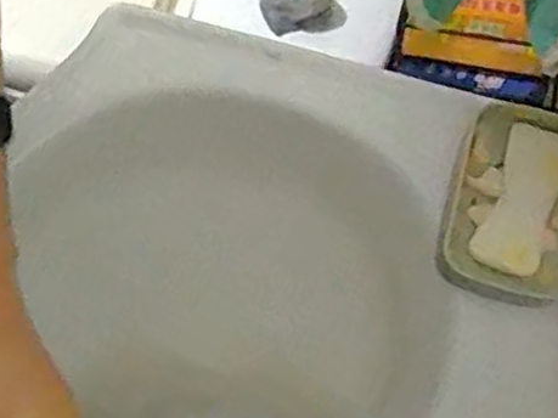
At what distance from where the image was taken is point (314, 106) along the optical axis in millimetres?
550

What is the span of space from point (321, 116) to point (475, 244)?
13.6cm

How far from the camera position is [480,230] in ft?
1.67

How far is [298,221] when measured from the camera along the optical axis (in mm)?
596

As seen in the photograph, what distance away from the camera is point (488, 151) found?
51.4 cm

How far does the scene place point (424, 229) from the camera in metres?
0.55

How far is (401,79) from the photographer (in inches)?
21.56

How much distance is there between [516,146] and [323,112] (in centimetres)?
12.9

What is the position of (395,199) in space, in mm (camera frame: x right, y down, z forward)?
(80, -6, 550)

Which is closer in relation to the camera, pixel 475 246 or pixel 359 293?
pixel 475 246

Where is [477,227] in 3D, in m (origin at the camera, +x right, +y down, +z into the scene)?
(0.126, 0.012, 0.509)

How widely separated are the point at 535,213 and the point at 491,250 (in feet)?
0.14

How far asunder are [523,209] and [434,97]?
0.09 metres

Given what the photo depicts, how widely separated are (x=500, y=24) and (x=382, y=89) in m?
0.09

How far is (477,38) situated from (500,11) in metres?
0.02

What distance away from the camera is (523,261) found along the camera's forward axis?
19.74 inches

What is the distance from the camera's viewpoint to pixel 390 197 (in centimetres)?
55.2

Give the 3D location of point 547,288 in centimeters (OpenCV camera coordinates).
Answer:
(16.2, 4.8, 48.6)

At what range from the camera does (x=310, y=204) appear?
1.925 ft
